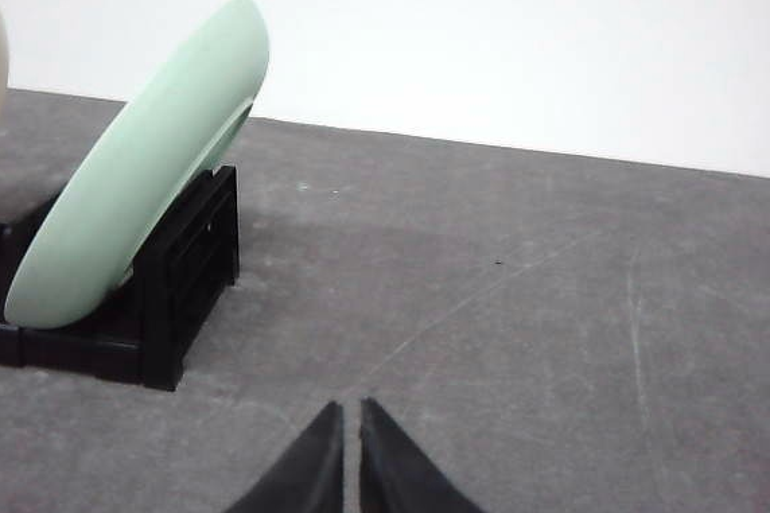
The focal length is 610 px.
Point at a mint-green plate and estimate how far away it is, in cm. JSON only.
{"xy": [172, 135], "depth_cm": 23.6}
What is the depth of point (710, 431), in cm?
31.3
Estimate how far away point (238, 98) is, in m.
0.269
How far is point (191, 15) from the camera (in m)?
0.671
